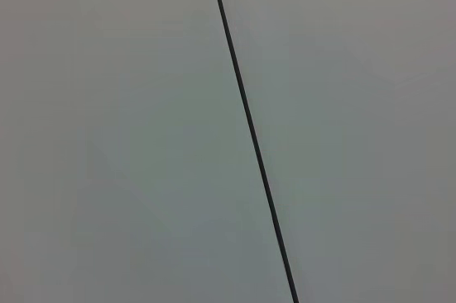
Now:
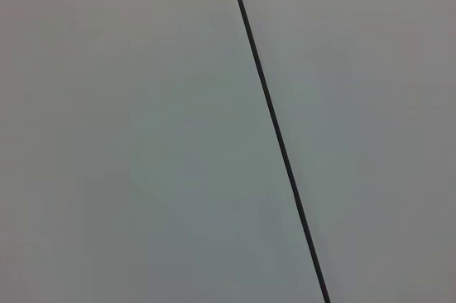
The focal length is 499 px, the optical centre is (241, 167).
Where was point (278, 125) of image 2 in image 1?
[255, 130]
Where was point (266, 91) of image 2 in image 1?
[244, 97]
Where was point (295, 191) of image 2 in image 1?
[269, 195]
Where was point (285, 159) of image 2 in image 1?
[261, 164]
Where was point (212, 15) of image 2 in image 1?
[193, 21]
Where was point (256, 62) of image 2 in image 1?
[235, 68]
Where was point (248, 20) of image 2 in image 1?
[229, 27]
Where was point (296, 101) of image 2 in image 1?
[273, 108]
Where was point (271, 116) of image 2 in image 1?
[249, 122]
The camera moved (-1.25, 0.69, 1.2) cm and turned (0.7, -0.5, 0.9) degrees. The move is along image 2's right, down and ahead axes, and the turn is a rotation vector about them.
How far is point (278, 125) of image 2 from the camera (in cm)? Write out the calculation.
Match in image 1: (255, 130)
Lens distortion: small
With the camera's turn undone = (255, 130) rotated by (-0.7, 0.5, -0.9) degrees = (259, 136)
Shift in x = 259 − 278 = -19 px
Pixels from centre = 259 − 241 = 18 px
Depth = (focal length × move right − pixels from centre × move ahead) / shift = (499 × (-1.25) − 18 × 1.2) / (-19) = (-623.75 − 21.6) / (-19) = -645.35 / (-19) = 34.0 cm
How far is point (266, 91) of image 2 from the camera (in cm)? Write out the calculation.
Match in image 1: (244, 97)
Lens distortion: small
With the camera's turn undone = (244, 97) rotated by (-0.7, 0.5, -0.9) degrees = (247, 103)
Shift in x = 247 − 266 = -19 px
Pixels from centre = 247 − 241 = 6 px
Depth = (focal length × move right − pixels from centre × move ahead) / shift = (499 × (-1.25) − 6 × 1.2) / (-19) = (-623.75 − 7.2) / (-19) = -630.95 / (-19) = 33.2 cm
